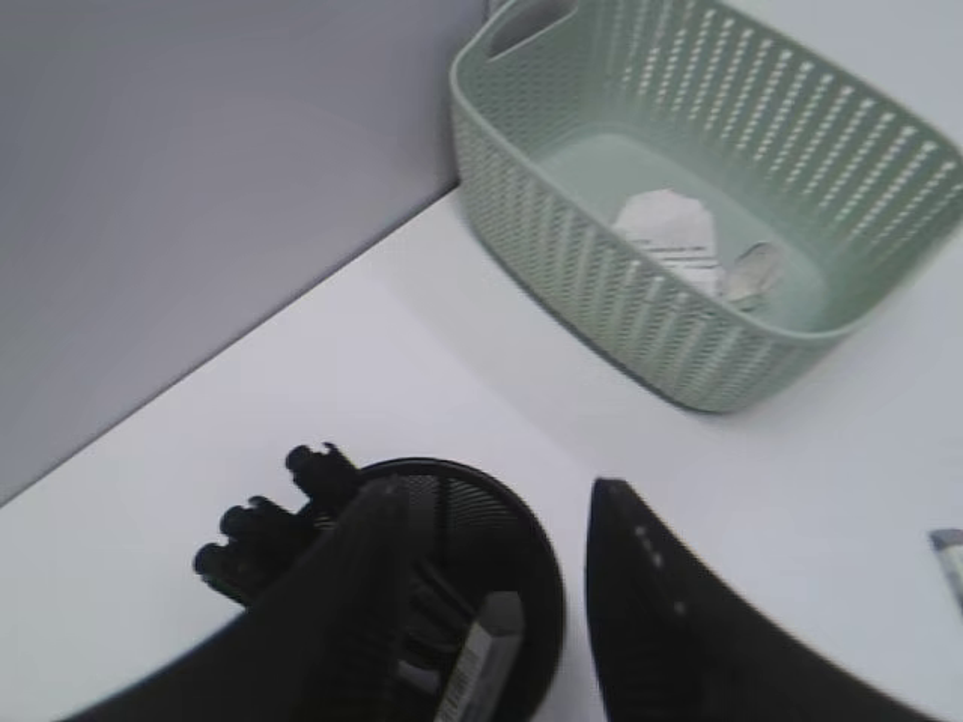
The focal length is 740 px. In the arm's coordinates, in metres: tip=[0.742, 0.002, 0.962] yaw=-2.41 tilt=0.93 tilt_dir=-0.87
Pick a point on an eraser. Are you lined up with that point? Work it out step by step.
Eraser: at (482, 662)
Where the gripper would land if it went straight down: (479, 647)
Error right in the image ≈ 0.001 m
Error up in the image ≈ -0.003 m
Image right, in the arm's axes = (cos(yaw), sin(yaw)) = (cos(-2.41), sin(-2.41)) = (-0.744, -0.668)
Image up, in the arm's axes = (-sin(yaw), cos(yaw)) = (0.668, -0.744)
Move = error right × image right + error up × image up = 0.001 × (-0.744, -0.668) + (-0.003) × (0.668, -0.744) = (-0.003, 0.002) m
Target = tip + move = (0.742, 0.002) + (-0.003, 0.002) = (0.739, 0.004) m
Length of the move = √((-0.003)² + 0.002²) = 0.004 m
Lined up (within 0.02 m)? 0.004 < 0.02, so yes
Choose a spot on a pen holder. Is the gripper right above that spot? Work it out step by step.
Pen holder: at (519, 527)
Where the gripper would land if it went straight down: (479, 647)
Error right in the image ≈ 0.012 m
Error up in the image ≈ 0.031 m
Image right, in the arm's axes = (cos(yaw), sin(yaw)) = (cos(-2.41), sin(-2.41)) = (-0.744, -0.668)
Image up, in the arm's axes = (-sin(yaw), cos(yaw)) = (0.668, -0.744)
Move = error right × image right + error up × image up = 0.012 × (-0.744, -0.668) + 0.031 × (0.668, -0.744) = (0.012, -0.031) m
Target = tip + move = (0.742, 0.002) + (0.012, -0.031) = (0.754, -0.029) m
Length of the move = √(0.012² + (-0.031)²) = 0.033 m
Lined up (within 0.02 m)? 0.033 ≥ 0.02, so no
